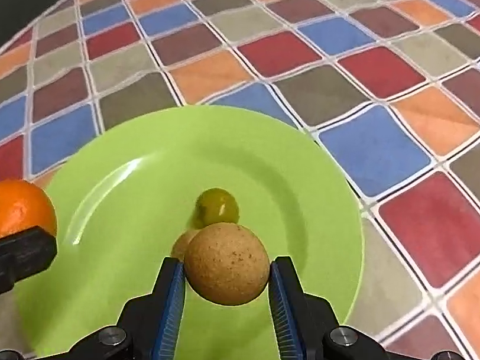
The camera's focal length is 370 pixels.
Q1. If the photo is rotated 180 degrees, on which side of the speckled tan fruit at pixel (226,262) does the small orange at pixel (15,206) appear, right or left?
A1. right

Q2. Of the two upright gridlines in a rule-of-thirds overlay, which one, left or right, is closer to the small orange at pixel (15,206)?
A2. left

Q3. In image coordinates where y increases downward, which object has the smaller y value: the speckled tan fruit at pixel (226,262) or the small orange at pixel (15,206)?
A3. the small orange

